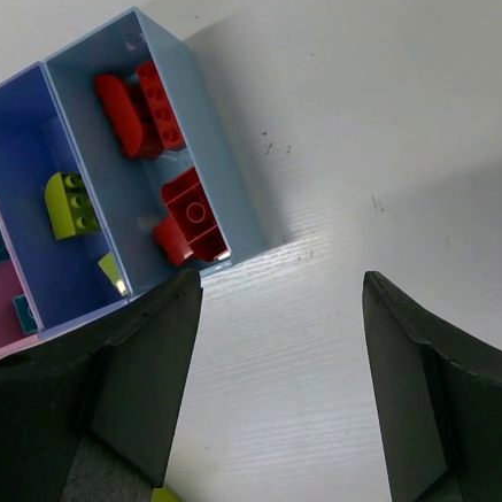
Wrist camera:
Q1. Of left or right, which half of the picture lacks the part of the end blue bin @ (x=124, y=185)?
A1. right

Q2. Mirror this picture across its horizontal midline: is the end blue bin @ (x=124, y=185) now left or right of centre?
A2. left

